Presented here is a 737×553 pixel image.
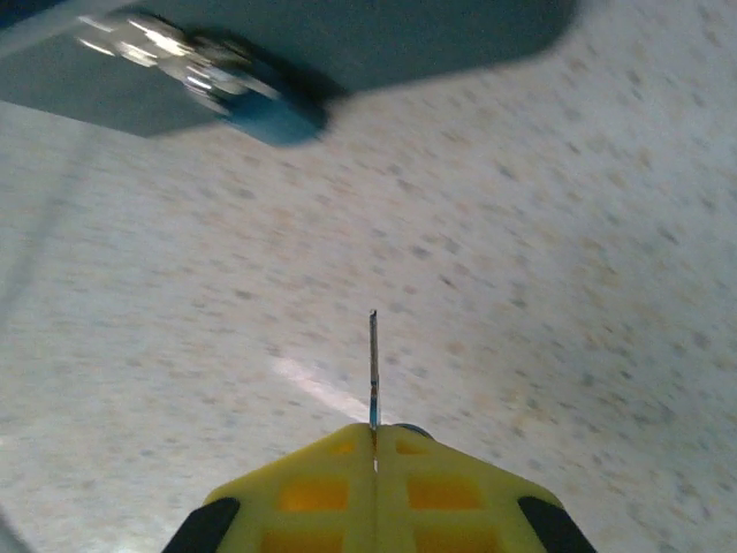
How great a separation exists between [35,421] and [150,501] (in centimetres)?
9.1

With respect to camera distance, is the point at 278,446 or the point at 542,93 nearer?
the point at 542,93

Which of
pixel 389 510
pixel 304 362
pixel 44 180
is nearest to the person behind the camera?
pixel 389 510

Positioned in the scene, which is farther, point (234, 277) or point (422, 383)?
point (234, 277)

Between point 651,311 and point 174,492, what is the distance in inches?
7.48

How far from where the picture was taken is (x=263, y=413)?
0.166 m

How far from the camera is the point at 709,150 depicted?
0.339 ft

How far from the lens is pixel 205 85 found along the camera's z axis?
11.8cm

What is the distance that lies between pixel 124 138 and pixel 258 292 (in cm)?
9.6

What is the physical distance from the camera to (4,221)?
238 mm

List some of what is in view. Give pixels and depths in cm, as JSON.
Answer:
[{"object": "padlock", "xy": [220, 74], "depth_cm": 11.2}, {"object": "box", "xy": [404, 36], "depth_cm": 10.3}]

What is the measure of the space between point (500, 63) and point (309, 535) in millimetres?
120

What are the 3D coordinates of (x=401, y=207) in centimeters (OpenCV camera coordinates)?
(0.9, -2.2, 13.8)

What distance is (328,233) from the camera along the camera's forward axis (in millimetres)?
149

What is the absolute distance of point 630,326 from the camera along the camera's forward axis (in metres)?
0.112

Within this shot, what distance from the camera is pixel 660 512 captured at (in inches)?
4.39

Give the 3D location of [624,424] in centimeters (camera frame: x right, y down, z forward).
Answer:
(6.5, 3.7, 11.4)

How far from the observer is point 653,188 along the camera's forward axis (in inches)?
4.28
